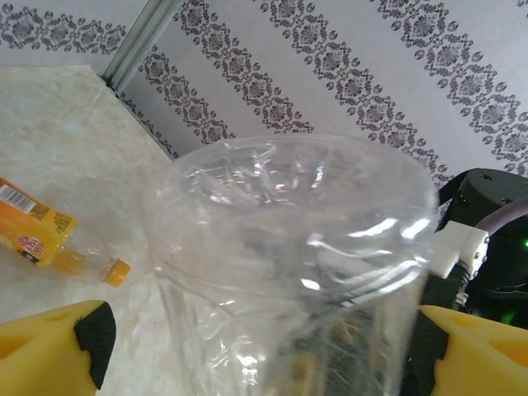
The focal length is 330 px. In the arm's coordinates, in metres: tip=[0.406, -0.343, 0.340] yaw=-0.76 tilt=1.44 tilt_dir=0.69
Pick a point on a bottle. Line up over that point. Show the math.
Bottle: pixel (43, 234)
Going straight down, the gripper lands: below the image
Offset right in the image ~ -0.069 m
Offset up in the image ~ 0.188 m
Image right, in the arm's axes = (cos(yaw), sin(yaw)) = (cos(-0.76), sin(-0.76)) = (0.725, -0.689)
Image up, in the arm's axes = (-sin(yaw), cos(yaw)) = (0.689, 0.725)
Move = offset right * image right + offset up * image up = -0.069 * (0.725, -0.689) + 0.188 * (0.689, 0.725) = (0.080, 0.184) m
Goal = tip + move = (0.406, -0.343) + (0.080, 0.184) = (0.486, -0.159) m
Length of the move = sqrt(0.080**2 + 0.184**2) = 0.201 m
Lined up already (within 0.02 m)? 0.201 >= 0.02, so no
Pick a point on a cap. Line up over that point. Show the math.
Cap: pixel (120, 268)
Going straight down, the gripper lands: below the image
Offset right in the image ~ 0.019 m
Offset up in the image ~ 0.206 m
Image right, in the arm's axes = (cos(yaw), sin(yaw)) = (cos(-0.76), sin(-0.76)) = (0.725, -0.689)
Image up, in the arm's axes = (-sin(yaw), cos(yaw)) = (0.689, 0.725)
Move = offset right * image right + offset up * image up = 0.019 * (0.725, -0.689) + 0.206 * (0.689, 0.725) = (0.156, 0.136) m
Goal = tip + move = (0.406, -0.343) + (0.156, 0.136) = (0.562, -0.207) m
Length of the move = sqrt(0.156**2 + 0.136**2) = 0.207 m
Lined up already (within 0.02 m)? 0.207 >= 0.02, so no
